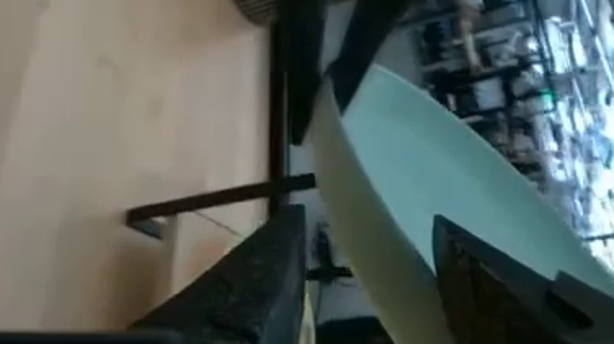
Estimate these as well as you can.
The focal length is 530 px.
Input: Is point column 526, row 31 more than 6 m from where the picture was taken?
Output: No
Input: Is point column 172, row 240 more than 0.15 m from where the picture was taken?
Output: Yes
Input: Is point column 56, row 106 more than 0.72 m from where the picture was taken?
Output: No
Input: Is point column 583, row 38 more than 8 m from where the picture was taken?
Output: No
Input: Is point column 595, row 191 more than 2 m from where the picture was taken?
Output: Yes
Input: Is point column 578, row 28 more than 3 m from where the picture was taken?
Output: Yes
Input: Report the depth value at point column 201, row 220. (in metres) Tell me briefly.
Output: I'd say 0.37 m.
Input: Give the 3D distance separating point column 578, row 28 and point column 172, row 240. (in metres) Tell me briefly.
Output: I'd say 4.60 m.
